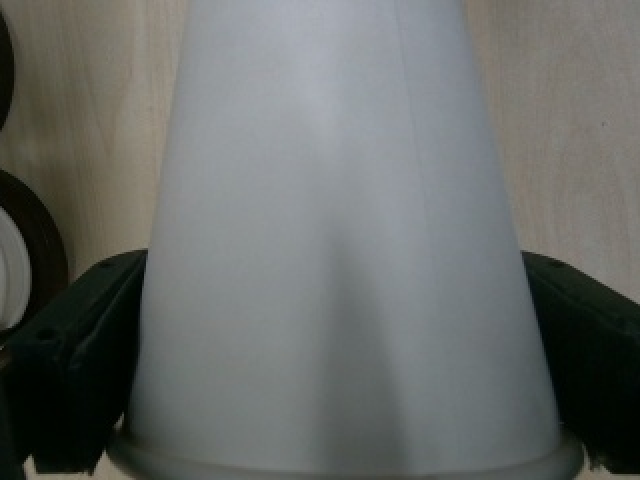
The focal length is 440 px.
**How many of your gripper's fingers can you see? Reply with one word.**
Two

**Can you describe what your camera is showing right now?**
A plain, pale grey-white paper cup, upside down with its rim nearest me, fills most of the view between my two black gripper fingers. Behind it is a light wood-grain surface. At the left edge, dark round objects are partly in view, one of them with a white centre.

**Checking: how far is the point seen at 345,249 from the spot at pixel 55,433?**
2.1 inches

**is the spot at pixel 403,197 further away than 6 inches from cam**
nope

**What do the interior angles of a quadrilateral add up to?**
360 degrees

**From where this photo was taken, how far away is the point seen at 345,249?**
2.5 inches

